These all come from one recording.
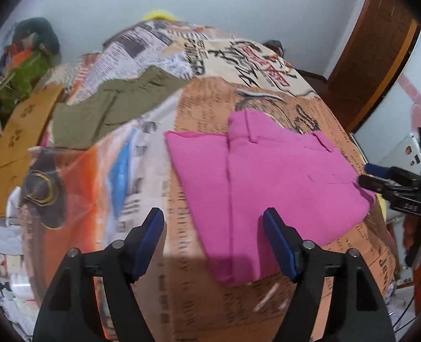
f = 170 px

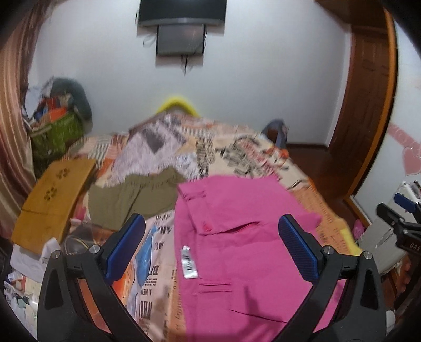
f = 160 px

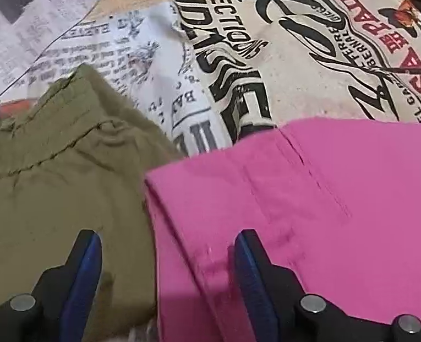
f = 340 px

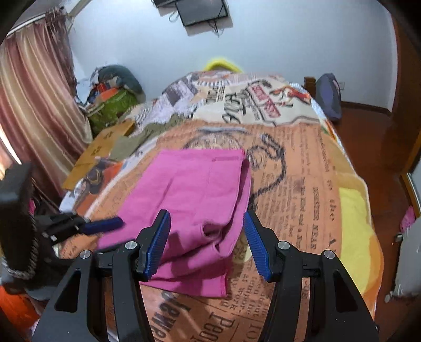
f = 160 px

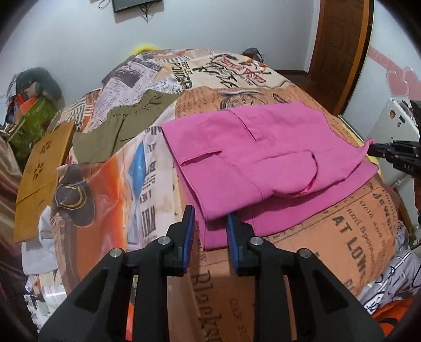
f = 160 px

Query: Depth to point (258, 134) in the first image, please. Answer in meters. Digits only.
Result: 0.182
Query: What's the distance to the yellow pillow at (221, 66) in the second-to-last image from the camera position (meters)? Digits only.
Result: 1.259
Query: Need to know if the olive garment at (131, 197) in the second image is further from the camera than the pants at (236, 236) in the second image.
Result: yep
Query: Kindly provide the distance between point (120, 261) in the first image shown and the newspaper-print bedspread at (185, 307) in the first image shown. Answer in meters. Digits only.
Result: 0.076
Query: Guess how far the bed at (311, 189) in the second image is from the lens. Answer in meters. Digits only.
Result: 0.461
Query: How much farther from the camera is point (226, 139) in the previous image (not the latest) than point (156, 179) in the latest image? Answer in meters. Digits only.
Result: 0.173
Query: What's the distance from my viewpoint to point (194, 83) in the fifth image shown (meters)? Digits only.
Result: 0.382
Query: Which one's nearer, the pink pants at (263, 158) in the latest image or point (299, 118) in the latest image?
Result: pink pants at (263, 158) in the latest image
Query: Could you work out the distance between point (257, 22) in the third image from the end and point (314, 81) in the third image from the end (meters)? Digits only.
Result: 0.127
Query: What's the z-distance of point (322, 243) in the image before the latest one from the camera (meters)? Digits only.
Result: 0.163
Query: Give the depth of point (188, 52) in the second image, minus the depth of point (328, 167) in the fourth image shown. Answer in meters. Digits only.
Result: 0.821
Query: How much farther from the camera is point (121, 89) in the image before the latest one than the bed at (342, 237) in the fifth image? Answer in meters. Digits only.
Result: 1.351
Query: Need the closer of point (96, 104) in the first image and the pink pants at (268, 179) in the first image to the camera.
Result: pink pants at (268, 179) in the first image
